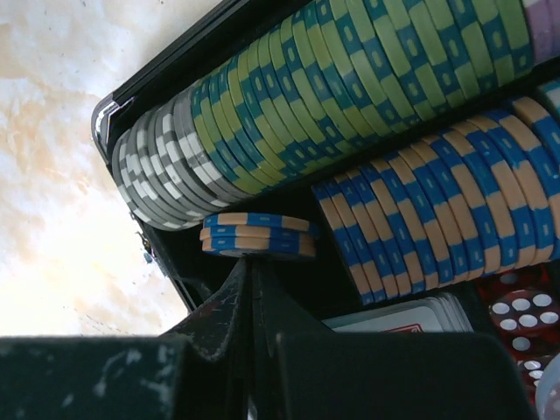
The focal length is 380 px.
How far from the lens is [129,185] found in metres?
0.115

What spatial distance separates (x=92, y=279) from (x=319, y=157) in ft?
0.569

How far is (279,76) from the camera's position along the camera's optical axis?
8.8 centimetres

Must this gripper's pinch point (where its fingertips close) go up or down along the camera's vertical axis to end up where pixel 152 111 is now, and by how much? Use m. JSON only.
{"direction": "up", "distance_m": 0.052}

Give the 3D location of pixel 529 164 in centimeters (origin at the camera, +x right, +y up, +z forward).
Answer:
(5.1, 0.9, 7.9)

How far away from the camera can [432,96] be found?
0.083m

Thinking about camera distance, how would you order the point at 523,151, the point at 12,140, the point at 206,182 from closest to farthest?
the point at 523,151 → the point at 206,182 → the point at 12,140

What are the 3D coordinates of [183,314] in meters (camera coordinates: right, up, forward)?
(-0.051, -0.055, 0.195)

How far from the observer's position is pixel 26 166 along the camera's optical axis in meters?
0.201

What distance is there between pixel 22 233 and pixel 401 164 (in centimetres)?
22.8

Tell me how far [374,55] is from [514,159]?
3.7 cm

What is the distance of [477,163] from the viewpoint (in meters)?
0.084

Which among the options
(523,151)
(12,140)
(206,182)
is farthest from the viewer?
(12,140)

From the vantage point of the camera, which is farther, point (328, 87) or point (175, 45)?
point (175, 45)

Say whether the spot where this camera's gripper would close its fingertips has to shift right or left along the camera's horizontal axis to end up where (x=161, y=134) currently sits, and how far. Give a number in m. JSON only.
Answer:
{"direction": "left", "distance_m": 0.024}

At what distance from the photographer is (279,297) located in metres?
0.100

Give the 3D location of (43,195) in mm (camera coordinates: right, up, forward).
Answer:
(-132, 8, 204)

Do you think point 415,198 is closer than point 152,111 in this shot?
Yes

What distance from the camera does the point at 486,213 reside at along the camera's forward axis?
83 millimetres

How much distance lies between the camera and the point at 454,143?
8.9cm

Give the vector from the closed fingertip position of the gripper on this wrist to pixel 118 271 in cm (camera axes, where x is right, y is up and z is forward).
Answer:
(-7.8, -1.2, 5.4)

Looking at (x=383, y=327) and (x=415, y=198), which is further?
(x=383, y=327)

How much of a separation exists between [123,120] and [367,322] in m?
0.104

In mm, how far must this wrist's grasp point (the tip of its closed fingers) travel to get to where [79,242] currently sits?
118

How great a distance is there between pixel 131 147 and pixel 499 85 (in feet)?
0.324

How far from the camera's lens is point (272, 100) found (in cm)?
9.0

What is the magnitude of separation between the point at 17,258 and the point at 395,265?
24.2 cm
